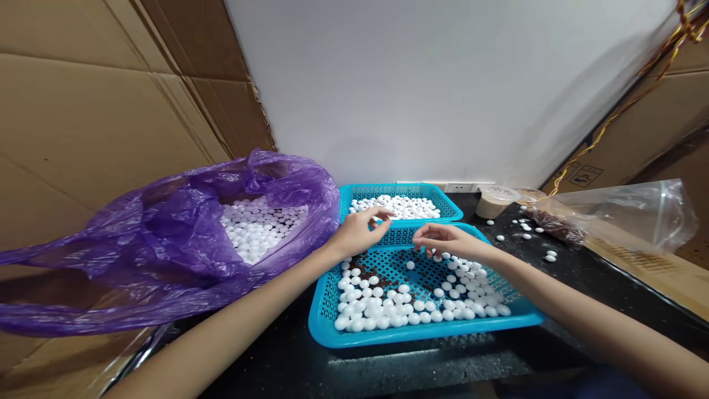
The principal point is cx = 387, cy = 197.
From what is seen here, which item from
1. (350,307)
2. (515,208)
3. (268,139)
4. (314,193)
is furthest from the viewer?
(515,208)

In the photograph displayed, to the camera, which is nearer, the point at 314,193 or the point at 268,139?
the point at 314,193

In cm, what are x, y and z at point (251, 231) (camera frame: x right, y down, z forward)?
(-27.0, 8.9, 35.2)

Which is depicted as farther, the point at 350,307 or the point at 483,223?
the point at 483,223

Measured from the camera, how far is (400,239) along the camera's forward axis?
366 millimetres

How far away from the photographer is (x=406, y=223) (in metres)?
0.38

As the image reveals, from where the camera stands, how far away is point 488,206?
0.47m

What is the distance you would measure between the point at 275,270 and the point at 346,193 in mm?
280

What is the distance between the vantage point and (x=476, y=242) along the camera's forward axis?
0.854ft

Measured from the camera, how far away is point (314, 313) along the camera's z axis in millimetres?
197

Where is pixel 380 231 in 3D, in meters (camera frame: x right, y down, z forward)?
(-0.011, 0.067, 0.273)

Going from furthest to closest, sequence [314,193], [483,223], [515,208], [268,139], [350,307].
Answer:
[515,208] > [483,223] > [268,139] > [314,193] > [350,307]

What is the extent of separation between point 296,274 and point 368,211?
0.14 meters

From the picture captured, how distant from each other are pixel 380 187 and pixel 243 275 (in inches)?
14.97

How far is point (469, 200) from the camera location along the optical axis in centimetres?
58.5

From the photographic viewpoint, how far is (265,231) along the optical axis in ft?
1.20

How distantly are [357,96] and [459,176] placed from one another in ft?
1.43

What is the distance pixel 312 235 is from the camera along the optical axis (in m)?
0.26

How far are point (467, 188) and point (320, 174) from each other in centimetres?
49.6

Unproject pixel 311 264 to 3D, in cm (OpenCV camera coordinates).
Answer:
(-9.6, 11.0, 22.3)

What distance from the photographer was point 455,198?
1.966 feet

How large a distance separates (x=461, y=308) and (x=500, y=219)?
0.34 metres

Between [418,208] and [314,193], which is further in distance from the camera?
[418,208]
